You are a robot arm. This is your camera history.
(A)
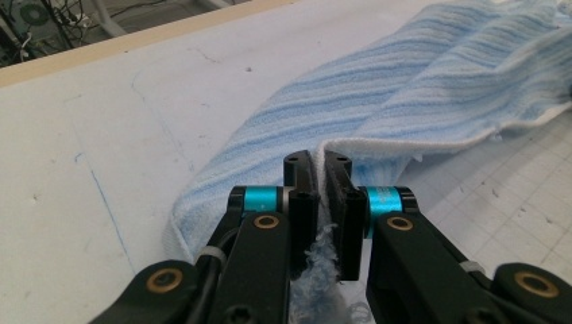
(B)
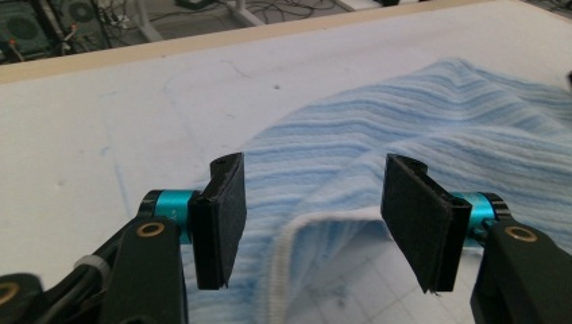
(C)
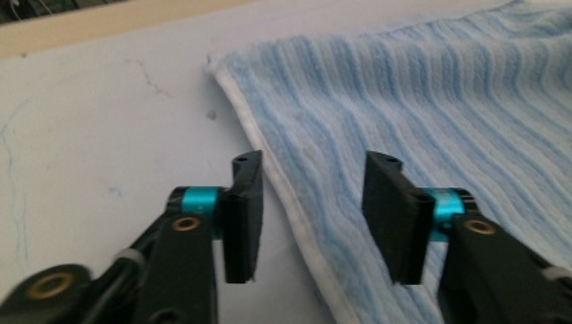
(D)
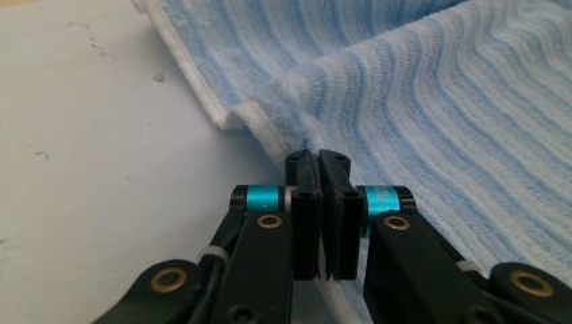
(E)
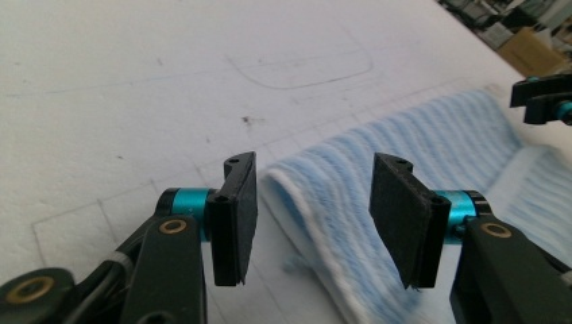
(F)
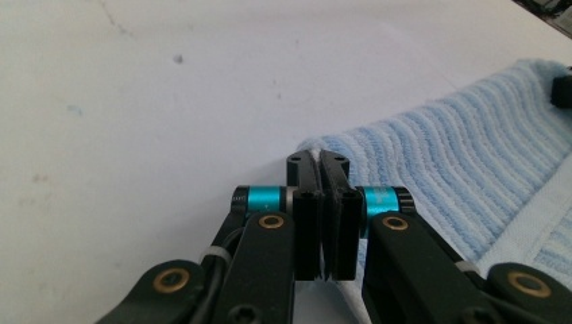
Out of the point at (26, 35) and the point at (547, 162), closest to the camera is the point at (26, 35).
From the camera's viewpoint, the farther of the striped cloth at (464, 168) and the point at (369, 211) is the striped cloth at (464, 168).
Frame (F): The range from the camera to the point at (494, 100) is one hundred ninety-seven millimetres.
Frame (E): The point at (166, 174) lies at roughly one hundred twenty-five millimetres from the camera.
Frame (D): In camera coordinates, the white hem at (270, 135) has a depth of one hundred six millimetres.
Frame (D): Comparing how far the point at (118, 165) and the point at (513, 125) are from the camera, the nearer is the point at (118, 165).
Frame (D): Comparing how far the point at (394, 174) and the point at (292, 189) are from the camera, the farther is the point at (394, 174).
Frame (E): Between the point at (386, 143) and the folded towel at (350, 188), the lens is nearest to the folded towel at (350, 188).
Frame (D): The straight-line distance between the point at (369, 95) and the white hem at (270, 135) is fifty-five millimetres.
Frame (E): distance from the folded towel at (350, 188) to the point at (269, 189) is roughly forty-three millimetres
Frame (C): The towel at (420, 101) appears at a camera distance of one hundred seventy-one millimetres.
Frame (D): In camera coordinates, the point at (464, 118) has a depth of one hundred forty-six millimetres.
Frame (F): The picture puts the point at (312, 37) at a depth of two hundred fourteen millimetres.
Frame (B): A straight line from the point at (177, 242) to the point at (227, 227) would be eighteen millimetres long.
